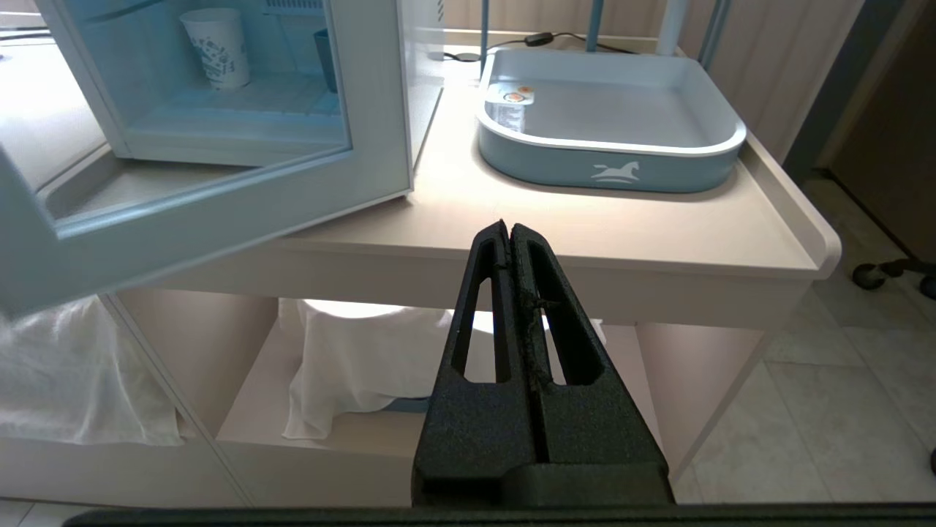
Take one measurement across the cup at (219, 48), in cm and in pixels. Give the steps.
Real size ≈ 6.0 cm
Endpoints: (197, 52), (244, 44)
Size in pixels = √((244 - 197)² + (52 - 44)²) = 48 px
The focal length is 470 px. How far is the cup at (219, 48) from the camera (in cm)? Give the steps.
Distance from the camera = focal length × real size / size in pixels = 470 × 6.0 / 48 = 58.8 cm
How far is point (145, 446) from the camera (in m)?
0.880
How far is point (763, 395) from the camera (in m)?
1.447
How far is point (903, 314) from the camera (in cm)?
168.2
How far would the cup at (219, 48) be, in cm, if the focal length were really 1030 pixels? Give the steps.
Distance from the camera = focal length × real size / size in pixels = 1030 × 6.0 / 48 = 128.8 cm
